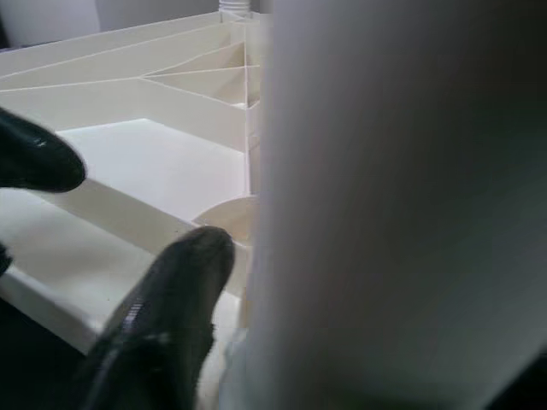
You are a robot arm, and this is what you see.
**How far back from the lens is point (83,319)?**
0.11m.

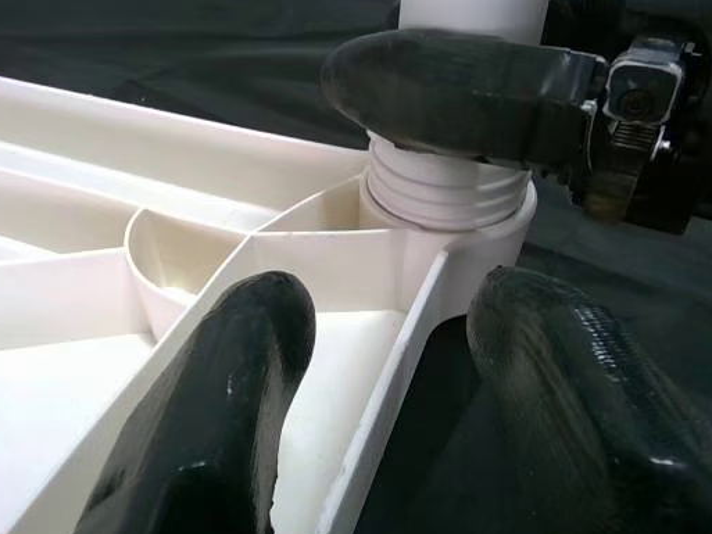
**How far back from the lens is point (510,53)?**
0.10m.

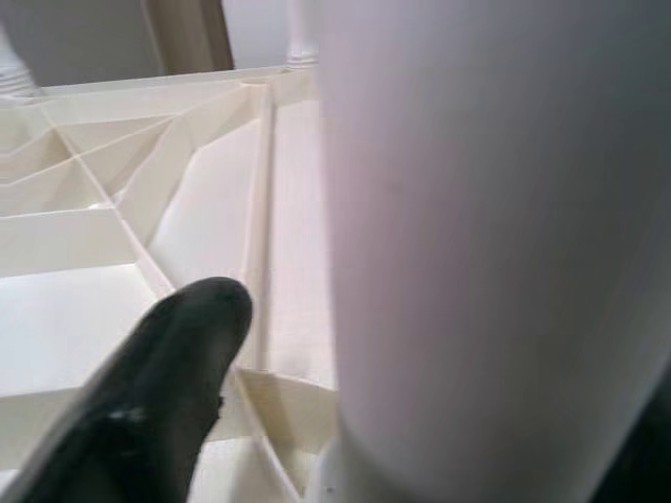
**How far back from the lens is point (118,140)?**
0.28m.

